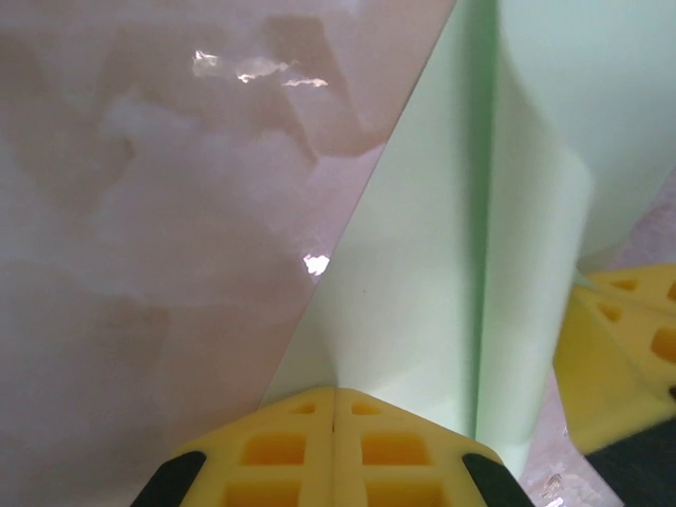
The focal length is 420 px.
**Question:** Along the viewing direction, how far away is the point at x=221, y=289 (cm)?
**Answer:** 6.9 centimetres

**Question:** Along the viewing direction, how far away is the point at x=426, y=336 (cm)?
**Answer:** 9.9 centimetres

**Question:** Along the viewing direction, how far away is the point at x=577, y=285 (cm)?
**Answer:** 9.4 centimetres

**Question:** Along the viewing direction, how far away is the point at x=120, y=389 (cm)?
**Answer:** 6.8 centimetres

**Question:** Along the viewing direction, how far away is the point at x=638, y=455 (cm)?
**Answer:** 8.4 centimetres

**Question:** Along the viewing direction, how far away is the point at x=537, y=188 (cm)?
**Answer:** 9.1 centimetres

